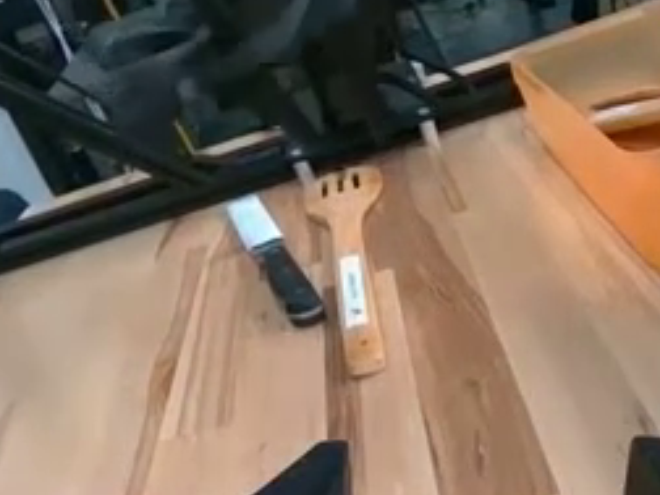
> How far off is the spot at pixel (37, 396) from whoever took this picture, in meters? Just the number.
0.523
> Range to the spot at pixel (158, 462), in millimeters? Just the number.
412
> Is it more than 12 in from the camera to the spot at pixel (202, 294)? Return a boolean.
True
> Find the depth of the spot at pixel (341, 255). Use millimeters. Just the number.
545
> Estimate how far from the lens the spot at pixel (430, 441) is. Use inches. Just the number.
14.0
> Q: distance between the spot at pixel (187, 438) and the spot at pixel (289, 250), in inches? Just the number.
8.0
